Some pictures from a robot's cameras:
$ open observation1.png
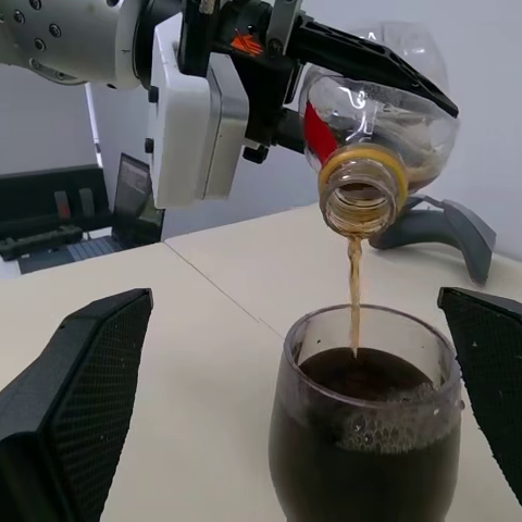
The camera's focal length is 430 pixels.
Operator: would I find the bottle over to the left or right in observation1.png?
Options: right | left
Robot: right
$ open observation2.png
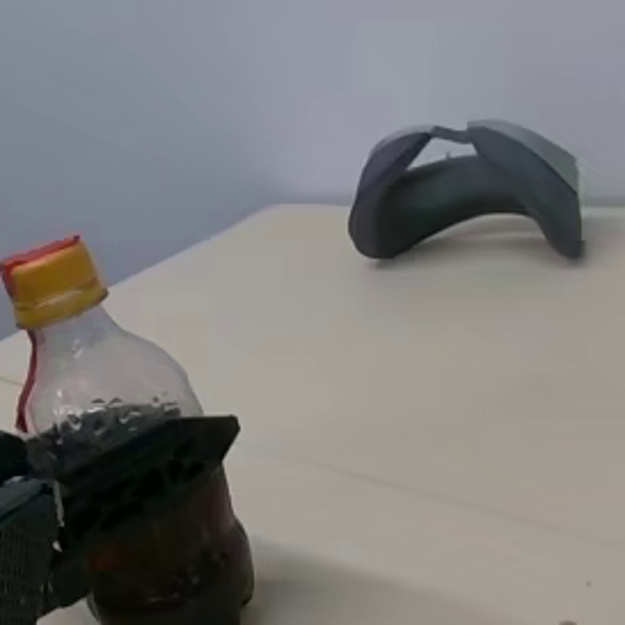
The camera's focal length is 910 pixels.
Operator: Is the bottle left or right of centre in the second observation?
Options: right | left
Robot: left
